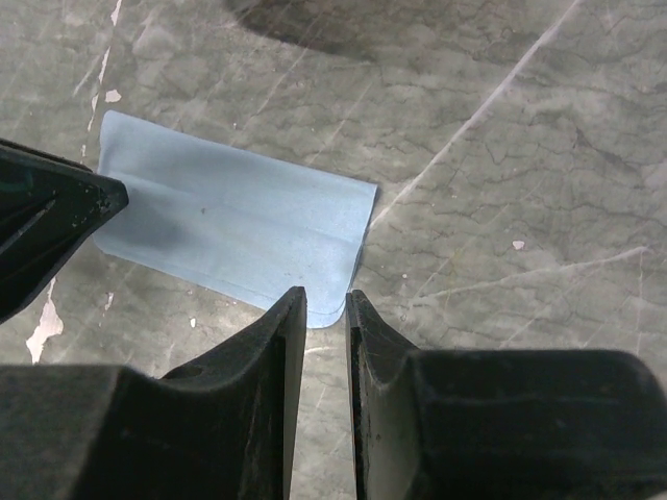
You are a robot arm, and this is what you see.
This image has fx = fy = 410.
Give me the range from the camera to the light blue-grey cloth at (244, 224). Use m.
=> Around 0.191 m
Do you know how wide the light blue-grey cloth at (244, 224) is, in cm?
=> Around 6.7 cm
